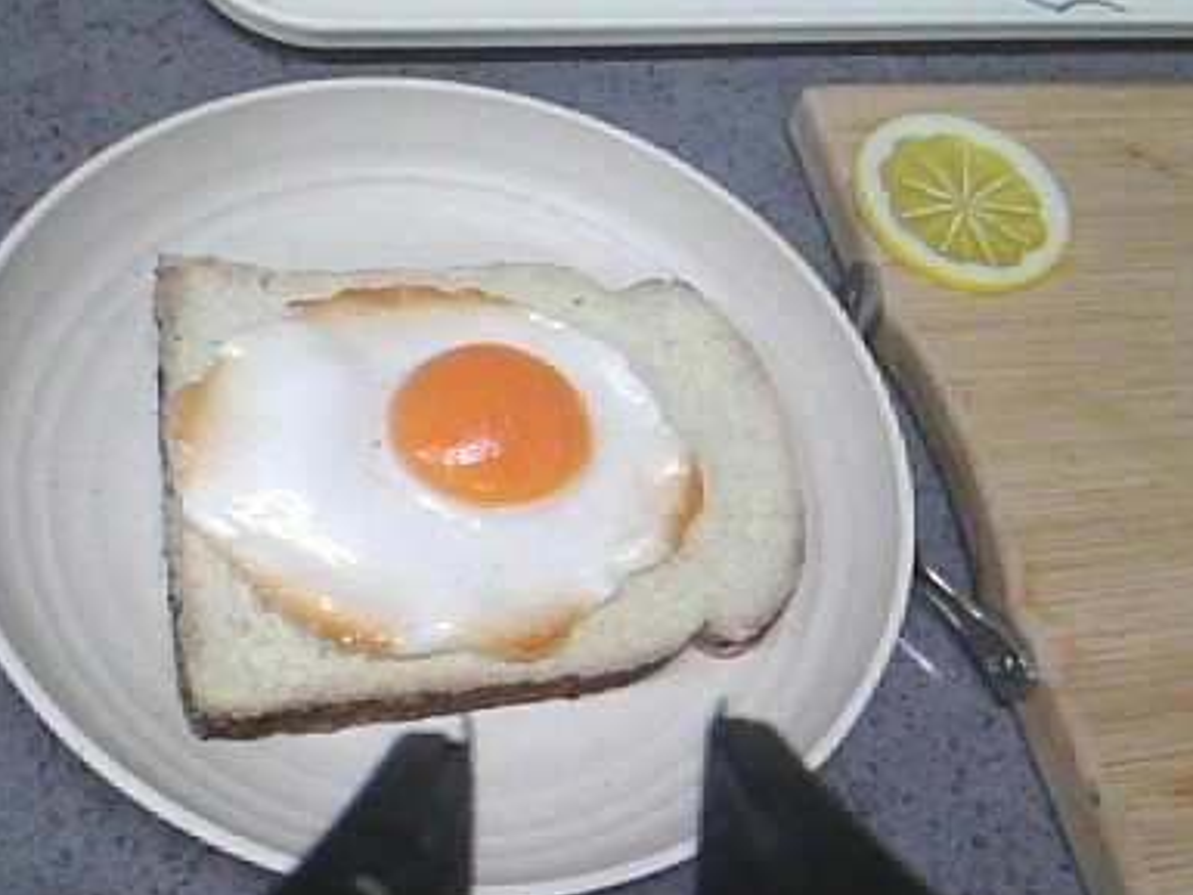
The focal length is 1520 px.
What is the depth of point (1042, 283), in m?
0.390
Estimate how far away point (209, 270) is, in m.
0.325
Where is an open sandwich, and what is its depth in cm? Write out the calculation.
Pixel: (472, 487)
Endpoints: (166, 499), (798, 474)
Size in pixels = √((798 − 166)² + (499 − 474)²) = 632 px
True size ≈ 13.3 cm
Distance from the camera = focal length × true size / size in pixels = 1520 × 13.3 / 632 = 32.0 cm
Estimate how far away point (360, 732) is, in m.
0.294
